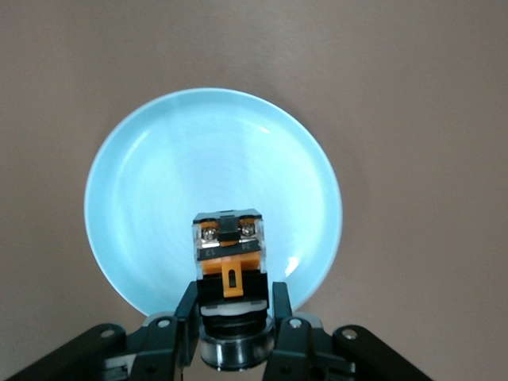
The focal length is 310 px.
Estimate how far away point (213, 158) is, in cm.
23.2
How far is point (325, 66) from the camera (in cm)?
22.3
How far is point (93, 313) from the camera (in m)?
0.258
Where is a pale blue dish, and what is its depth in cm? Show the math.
Pixel: (198, 150)
Opposite edges: (84, 205), (339, 193)
Size in the image = sqrt((339 - 84)^2 + (205 - 193)^2) = 255 px
True size ≈ 18.3 cm
Distance from the camera = focal length * true size / size in the image = 310 * 18.3 / 255 = 22.2 cm
